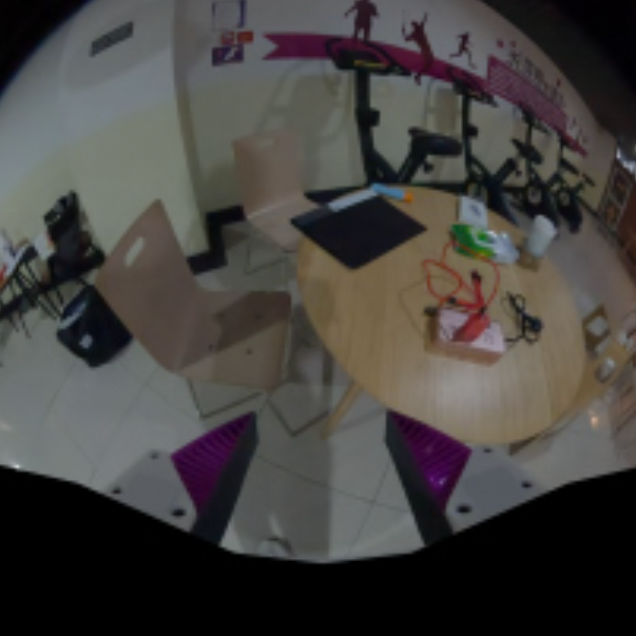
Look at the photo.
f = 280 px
Locate a round wooden table and estimate the distance from the camera (mm). (365, 333), 517 mm
what depth is the surface at (118, 327) at
In mm, please. 1188 mm
